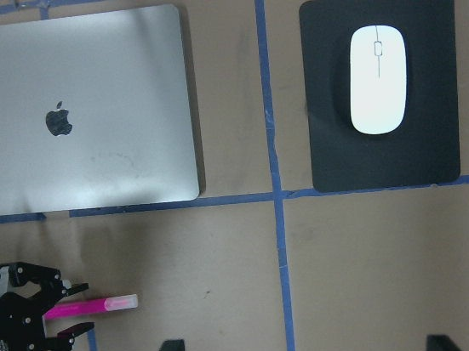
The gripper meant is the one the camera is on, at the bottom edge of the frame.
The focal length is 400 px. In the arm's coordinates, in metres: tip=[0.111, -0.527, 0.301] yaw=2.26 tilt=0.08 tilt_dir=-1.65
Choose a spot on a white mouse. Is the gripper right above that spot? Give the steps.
White mouse: pixel (377, 46)
Spot straight below the gripper: (299, 237)
Error right in the image ~ 0.085 m
Error up in the image ~ 0.205 m
Image right, in the arm's axes = (cos(yaw), sin(yaw)) = (cos(2.26), sin(2.26)) = (-0.636, 0.772)
Image up, in the arm's axes = (-sin(yaw), cos(yaw)) = (-0.772, -0.636)
Move = error right * image right + error up * image up = 0.085 * (-0.636, 0.772) + 0.205 * (-0.772, -0.636) = (-0.212, -0.065) m
Target = tip + move = (0.111, -0.527) + (-0.212, -0.065) = (-0.101, -0.592) m
Length of the move = sqrt((-0.212)**2 + (-0.065)**2) = 0.222 m
Lined up (within 0.02 m)? 0.222 >= 0.02, so no
